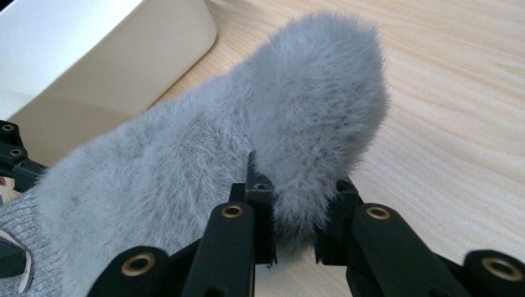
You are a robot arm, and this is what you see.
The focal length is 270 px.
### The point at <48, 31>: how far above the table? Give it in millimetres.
~59 mm.

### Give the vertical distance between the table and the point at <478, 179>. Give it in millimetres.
~0 mm.

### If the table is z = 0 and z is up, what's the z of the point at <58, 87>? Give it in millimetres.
~91 mm.

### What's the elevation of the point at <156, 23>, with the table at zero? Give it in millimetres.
~73 mm.

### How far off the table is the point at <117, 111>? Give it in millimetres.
~31 mm.

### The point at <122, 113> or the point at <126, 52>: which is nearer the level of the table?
The point at <122, 113>.

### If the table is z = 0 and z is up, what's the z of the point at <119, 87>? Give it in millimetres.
~51 mm.

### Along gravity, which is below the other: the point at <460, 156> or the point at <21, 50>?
The point at <460, 156>.

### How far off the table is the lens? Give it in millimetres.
~206 mm.

